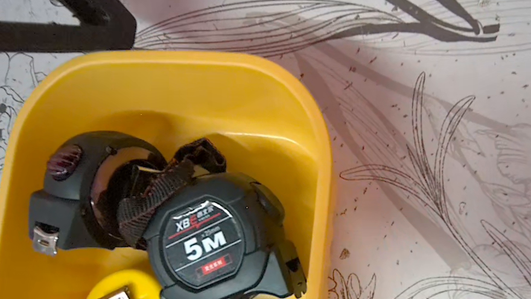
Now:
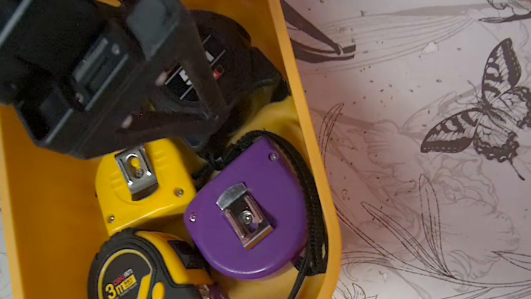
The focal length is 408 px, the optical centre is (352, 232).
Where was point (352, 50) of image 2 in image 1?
[494, 30]
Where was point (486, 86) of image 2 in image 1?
out of view
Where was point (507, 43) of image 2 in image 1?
out of view
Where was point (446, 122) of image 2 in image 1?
out of view
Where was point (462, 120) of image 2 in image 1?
out of view
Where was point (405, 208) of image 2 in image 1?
out of view
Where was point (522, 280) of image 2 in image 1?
out of view
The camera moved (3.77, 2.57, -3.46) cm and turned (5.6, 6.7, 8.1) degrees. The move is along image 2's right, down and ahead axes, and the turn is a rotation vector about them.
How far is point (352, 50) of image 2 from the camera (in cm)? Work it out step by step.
Match in image 1: (494, 30)
Lens distortion: small, but non-square pixels can throw off triangulation
Estimated depth ≈ 27.7 cm
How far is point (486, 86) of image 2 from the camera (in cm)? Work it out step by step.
Match in image 1: out of view, so can't triangulate
Estimated depth ≈ 26.5 cm
